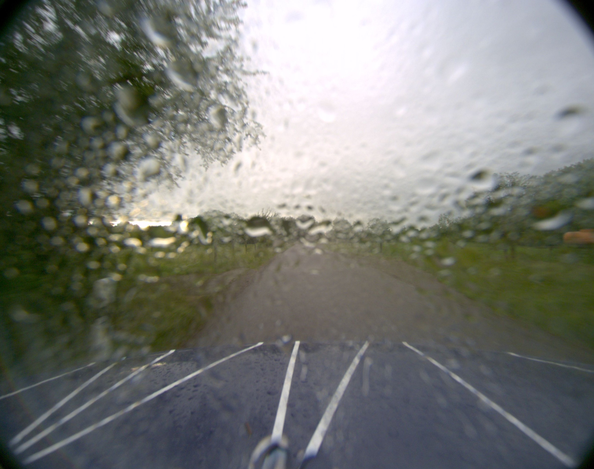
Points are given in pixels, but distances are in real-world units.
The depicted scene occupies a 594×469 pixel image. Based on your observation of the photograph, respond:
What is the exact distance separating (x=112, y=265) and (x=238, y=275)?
16.5 feet

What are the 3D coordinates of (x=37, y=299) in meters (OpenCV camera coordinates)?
(-2.80, 0.67, 2.24)

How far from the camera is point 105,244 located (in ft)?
11.2

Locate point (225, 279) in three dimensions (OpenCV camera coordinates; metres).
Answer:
(-2.77, 1.65, 7.95)

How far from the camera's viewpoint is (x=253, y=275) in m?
9.02

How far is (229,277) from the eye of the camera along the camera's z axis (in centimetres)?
842

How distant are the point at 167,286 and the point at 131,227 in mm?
4351

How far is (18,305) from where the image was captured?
7.36 ft

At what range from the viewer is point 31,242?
3.30 meters

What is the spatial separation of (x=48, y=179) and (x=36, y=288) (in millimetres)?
1933

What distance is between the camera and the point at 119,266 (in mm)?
4093

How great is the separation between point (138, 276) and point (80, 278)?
669 cm

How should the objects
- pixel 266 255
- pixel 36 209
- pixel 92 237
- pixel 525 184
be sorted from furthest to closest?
pixel 525 184 → pixel 266 255 → pixel 92 237 → pixel 36 209

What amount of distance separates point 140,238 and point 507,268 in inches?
356

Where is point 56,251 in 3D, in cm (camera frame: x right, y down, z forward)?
(-381, 22, 329)

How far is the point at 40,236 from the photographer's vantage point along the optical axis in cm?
317

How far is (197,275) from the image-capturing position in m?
9.12

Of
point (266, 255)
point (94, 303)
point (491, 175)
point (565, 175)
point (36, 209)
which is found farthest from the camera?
point (491, 175)

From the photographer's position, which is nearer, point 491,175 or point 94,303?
point 94,303

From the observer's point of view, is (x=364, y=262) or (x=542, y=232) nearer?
(x=364, y=262)

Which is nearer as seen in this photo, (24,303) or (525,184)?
(24,303)

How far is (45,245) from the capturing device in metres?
3.17

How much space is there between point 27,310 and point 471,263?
9812 millimetres
